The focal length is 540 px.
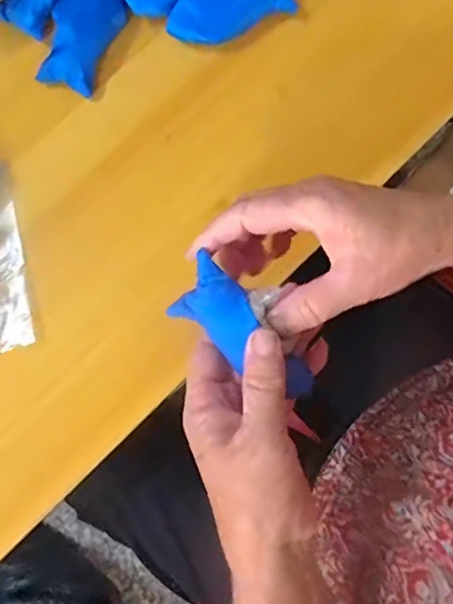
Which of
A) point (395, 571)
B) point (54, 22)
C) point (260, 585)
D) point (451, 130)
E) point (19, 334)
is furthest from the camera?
point (451, 130)

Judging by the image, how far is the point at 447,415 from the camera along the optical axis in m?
0.397

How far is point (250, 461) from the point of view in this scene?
0.269m

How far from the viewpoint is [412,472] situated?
36.8 centimetres

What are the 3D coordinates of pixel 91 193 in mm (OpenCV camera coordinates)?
(-115, -92, 458)

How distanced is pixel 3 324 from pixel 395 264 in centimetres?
27.5

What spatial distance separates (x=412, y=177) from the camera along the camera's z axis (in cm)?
65.3

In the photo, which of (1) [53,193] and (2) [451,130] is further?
(2) [451,130]

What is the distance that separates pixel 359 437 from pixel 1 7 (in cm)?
44.2

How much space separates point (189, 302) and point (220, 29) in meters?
0.249

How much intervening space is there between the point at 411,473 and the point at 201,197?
0.272 meters

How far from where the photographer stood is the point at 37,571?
0.794 meters

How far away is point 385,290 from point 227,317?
0.281 feet

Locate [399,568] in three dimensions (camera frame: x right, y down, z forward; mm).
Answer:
(103, 158, 328)

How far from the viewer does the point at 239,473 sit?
0.889ft

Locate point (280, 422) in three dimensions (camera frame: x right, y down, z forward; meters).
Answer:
(0.027, 0.061, 0.275)

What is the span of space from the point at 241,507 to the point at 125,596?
51.3 cm

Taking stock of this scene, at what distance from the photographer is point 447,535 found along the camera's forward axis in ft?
0.970

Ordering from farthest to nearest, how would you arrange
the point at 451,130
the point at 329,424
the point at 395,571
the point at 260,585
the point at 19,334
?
1. the point at 451,130
2. the point at 329,424
3. the point at 19,334
4. the point at 395,571
5. the point at 260,585

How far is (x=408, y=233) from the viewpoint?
27.5cm

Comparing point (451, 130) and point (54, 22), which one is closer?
point (54, 22)

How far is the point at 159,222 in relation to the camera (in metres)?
0.470
